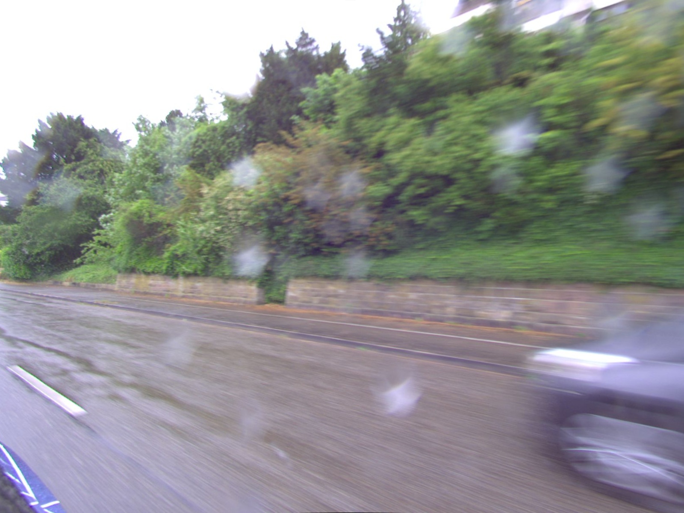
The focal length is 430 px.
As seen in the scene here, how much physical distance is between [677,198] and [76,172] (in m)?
41.0

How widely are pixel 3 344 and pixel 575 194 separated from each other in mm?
11257

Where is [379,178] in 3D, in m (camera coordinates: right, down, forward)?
(1.00, -2.00, 11.19)

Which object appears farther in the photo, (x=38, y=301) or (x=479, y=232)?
(x=38, y=301)

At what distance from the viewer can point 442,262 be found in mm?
9895

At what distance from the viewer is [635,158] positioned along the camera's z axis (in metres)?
7.51

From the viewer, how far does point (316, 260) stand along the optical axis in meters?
12.7

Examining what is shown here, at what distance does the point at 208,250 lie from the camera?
1570 cm

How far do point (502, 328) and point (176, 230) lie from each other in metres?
14.8

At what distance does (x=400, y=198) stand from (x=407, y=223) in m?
0.69

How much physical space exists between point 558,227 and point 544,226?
0.95 ft

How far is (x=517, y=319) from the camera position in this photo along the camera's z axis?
28.2ft

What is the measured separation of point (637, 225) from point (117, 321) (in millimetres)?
12345

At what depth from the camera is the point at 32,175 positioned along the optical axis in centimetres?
3427

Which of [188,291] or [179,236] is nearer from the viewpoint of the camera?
[188,291]

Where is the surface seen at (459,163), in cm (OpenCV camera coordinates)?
(249, -192, 897)

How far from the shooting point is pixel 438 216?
1057 centimetres

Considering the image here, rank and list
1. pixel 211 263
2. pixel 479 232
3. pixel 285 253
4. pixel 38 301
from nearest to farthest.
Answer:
pixel 479 232
pixel 285 253
pixel 211 263
pixel 38 301

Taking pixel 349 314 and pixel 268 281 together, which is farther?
pixel 268 281

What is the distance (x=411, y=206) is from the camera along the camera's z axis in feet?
35.9

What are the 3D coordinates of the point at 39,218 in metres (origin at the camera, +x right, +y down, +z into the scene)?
(-21.34, -2.64, 30.76)

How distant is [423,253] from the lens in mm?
10647

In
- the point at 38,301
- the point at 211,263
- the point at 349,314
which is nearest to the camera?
the point at 349,314
